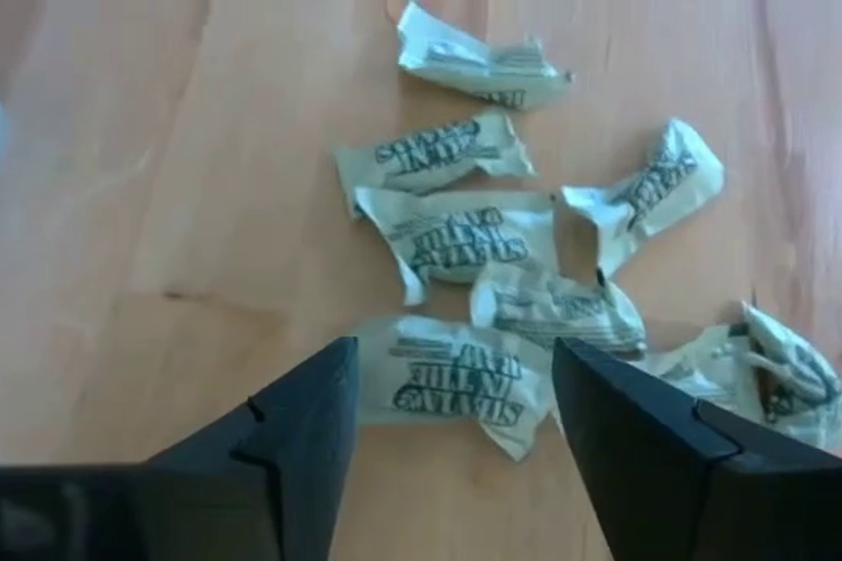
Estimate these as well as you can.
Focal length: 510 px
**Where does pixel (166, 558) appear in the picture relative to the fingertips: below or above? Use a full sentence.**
In the picture, pixel (166, 558) is below the fingertips.

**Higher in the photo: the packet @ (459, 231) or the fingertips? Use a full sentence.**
The packet @ (459, 231) is higher in the photo.

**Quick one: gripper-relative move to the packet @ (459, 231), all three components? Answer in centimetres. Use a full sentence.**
To touch the packet @ (459, 231), the robot must shift its gripper 0.0 cm to the left, 2.0 cm up and 3.6 cm forward.

